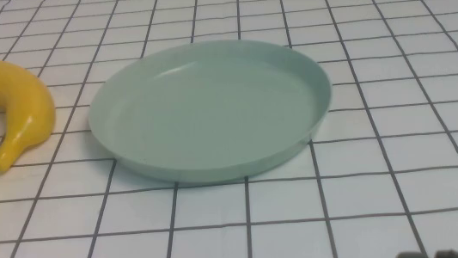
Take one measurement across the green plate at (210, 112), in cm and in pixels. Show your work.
Actual size ≈ 18.2 cm
Edges: (88, 117), (329, 107)
Apparent size = sqrt((329 - 88)^2 + (117 - 107)^2) = 241 px
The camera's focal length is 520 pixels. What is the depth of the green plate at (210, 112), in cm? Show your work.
Depth = focal length * actual size / apparent size = 520 * 18.2 / 241 = 39.3 cm
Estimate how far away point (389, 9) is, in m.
0.568
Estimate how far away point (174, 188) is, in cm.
34.7
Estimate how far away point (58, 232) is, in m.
0.323
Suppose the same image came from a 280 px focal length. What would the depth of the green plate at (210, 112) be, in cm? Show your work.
Depth = focal length * actual size / apparent size = 280 * 18.2 / 241 = 21.1 cm
